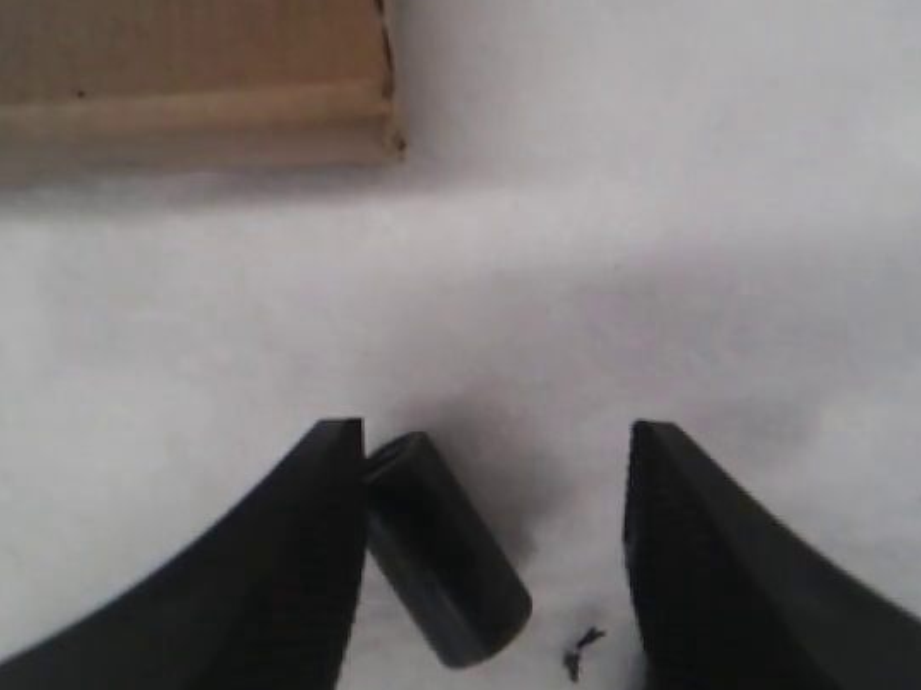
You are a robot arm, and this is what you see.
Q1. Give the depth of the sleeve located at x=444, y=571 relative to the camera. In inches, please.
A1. 5.0 inches

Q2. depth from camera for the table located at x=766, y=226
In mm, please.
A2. 156 millimeters

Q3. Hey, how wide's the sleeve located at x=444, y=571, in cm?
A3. 1.7 centimeters

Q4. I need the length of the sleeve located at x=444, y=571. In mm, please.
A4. 35 millimeters

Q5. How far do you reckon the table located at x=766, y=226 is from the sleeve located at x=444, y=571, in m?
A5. 0.083 meters

